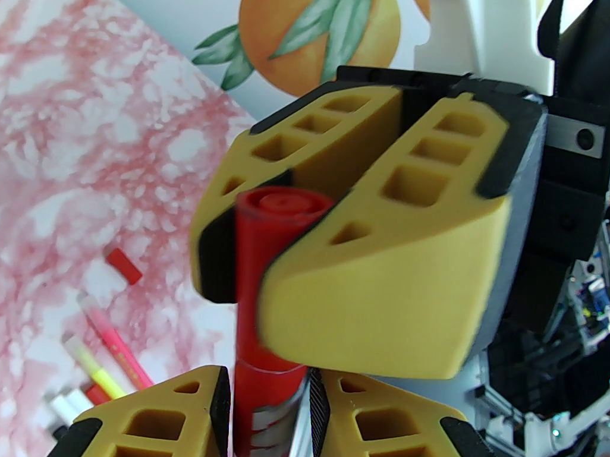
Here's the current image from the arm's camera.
Check whether the loose red cap lies right of the TCP.
A: No B: Yes
A: No
Is the loose red cap still farther away than 0.1 metres along the line the tool tip is pointing?
A: Yes B: No
A: Yes
How far from the tips of my gripper is the pen (metres)?
0.022 metres.
